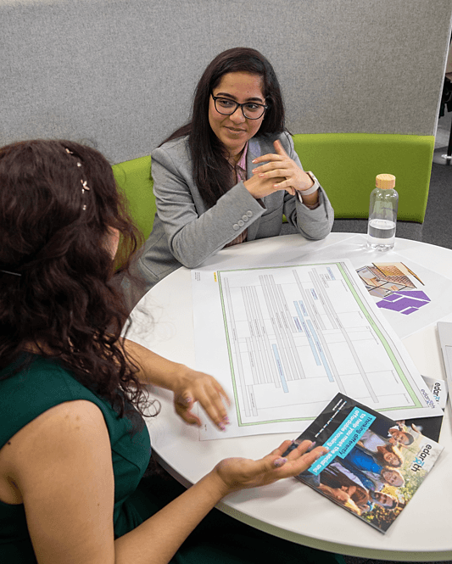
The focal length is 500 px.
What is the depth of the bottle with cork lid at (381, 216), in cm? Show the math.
Edge pixels: (386, 173), (379, 250)
True size ≈ 24.1 cm
Size in pixels = √((386 - 379)² + (250 - 173)²) = 77 px
Distance = focal length · true size / size in pixels = 500 · 24.1 / 77 = 156.5 cm
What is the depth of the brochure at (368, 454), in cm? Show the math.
Edge pixels: (310, 424), (416, 492)
True size ≈ 21.1 cm
Size in pixels = √((416 - 310)² + (492 - 424)²) = 126 px
Distance = focal length · true size / size in pixels = 500 · 21.1 / 126 = 83.7 cm
